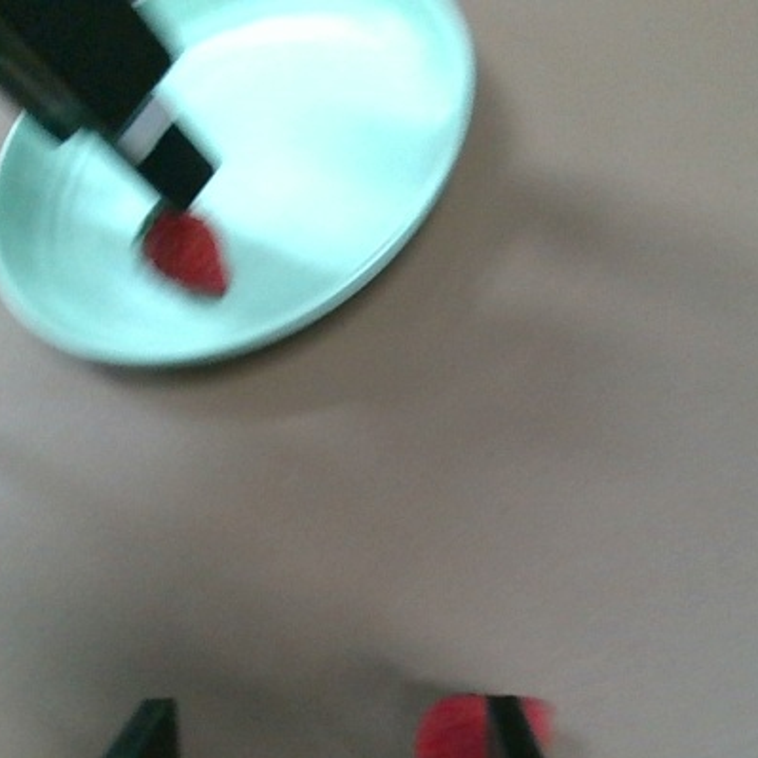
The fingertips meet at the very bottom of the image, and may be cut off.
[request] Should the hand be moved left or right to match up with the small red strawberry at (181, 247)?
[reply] left
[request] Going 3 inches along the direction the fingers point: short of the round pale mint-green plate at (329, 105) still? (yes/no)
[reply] yes
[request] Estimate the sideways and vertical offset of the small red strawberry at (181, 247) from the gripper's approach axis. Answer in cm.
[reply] 6 centimetres left, 12 centimetres up
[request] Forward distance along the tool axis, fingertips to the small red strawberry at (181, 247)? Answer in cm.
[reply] 11 centimetres
